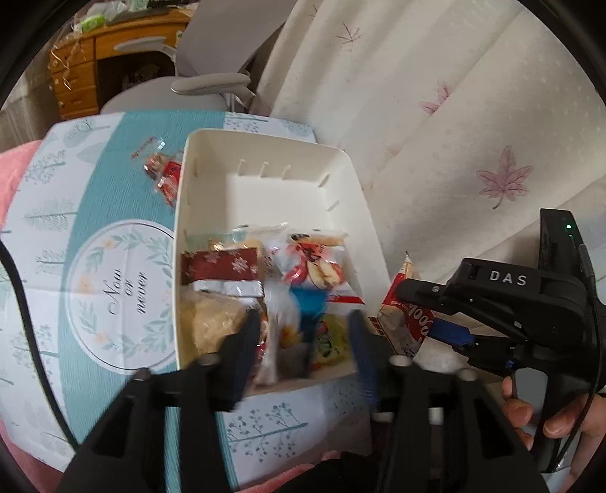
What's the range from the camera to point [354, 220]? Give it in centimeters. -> 33.5 centimetres
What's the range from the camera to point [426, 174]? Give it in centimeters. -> 20.8 centimetres
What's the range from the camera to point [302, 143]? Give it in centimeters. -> 32.0 centimetres
